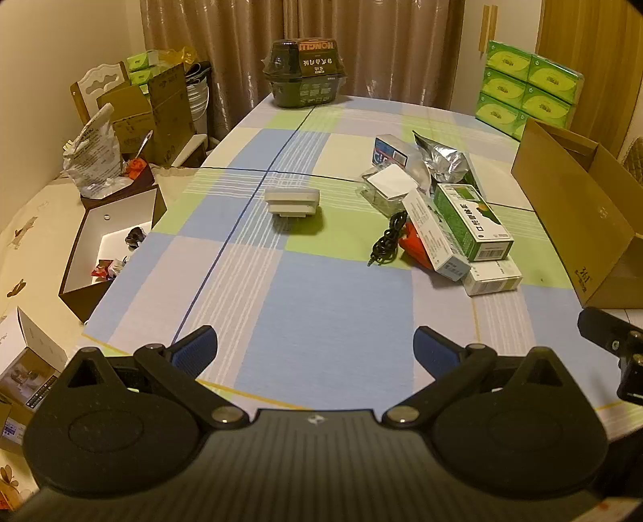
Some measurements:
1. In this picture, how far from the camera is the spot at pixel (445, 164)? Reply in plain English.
I'd say 42.3 centimeters.
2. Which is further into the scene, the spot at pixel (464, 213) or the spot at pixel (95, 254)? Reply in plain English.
That's the spot at pixel (95, 254).
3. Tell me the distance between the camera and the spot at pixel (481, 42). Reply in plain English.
I'd say 83.1 centimeters.
